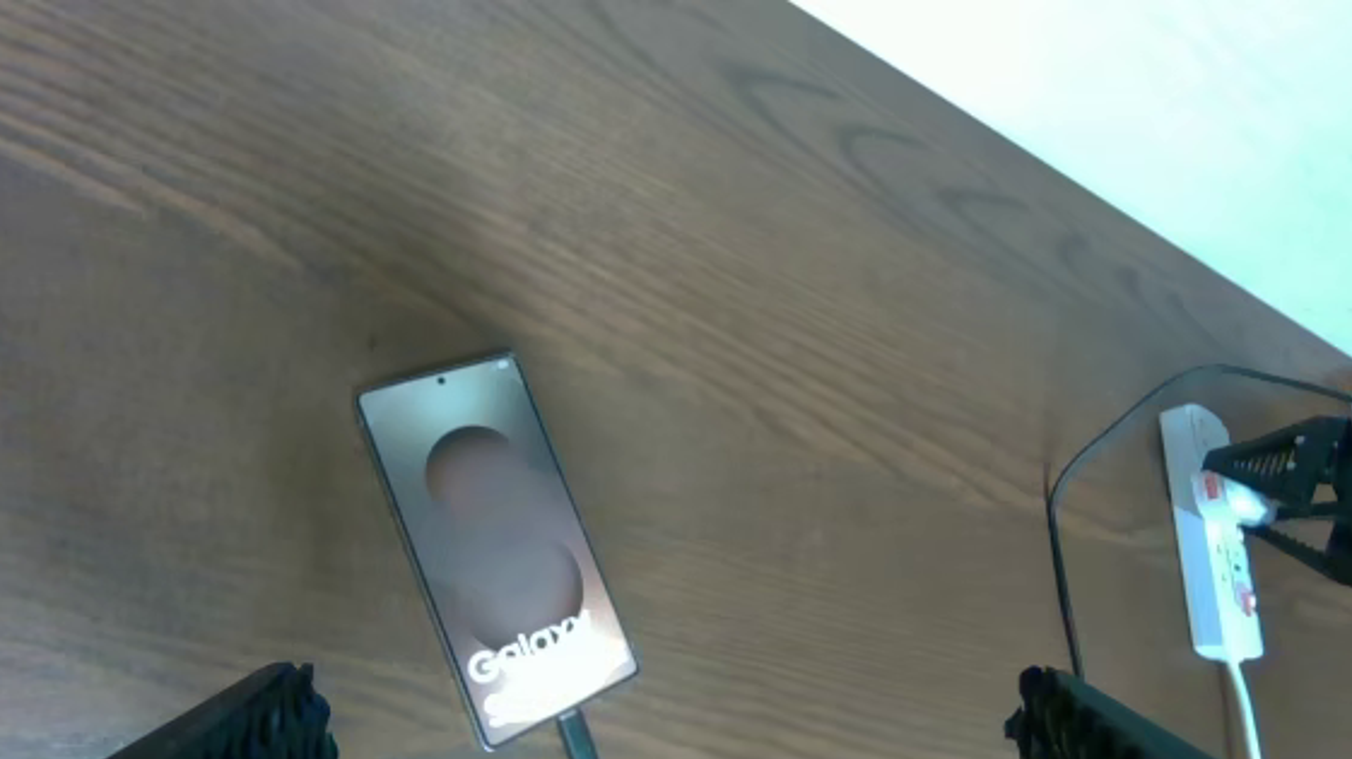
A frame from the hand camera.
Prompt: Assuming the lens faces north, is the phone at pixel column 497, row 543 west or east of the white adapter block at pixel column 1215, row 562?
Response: west

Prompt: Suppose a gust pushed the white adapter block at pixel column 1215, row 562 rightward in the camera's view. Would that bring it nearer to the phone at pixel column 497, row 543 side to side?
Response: no

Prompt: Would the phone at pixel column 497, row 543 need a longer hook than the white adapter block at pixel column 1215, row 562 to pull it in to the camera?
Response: no

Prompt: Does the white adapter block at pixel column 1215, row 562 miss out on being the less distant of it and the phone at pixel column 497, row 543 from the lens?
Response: yes

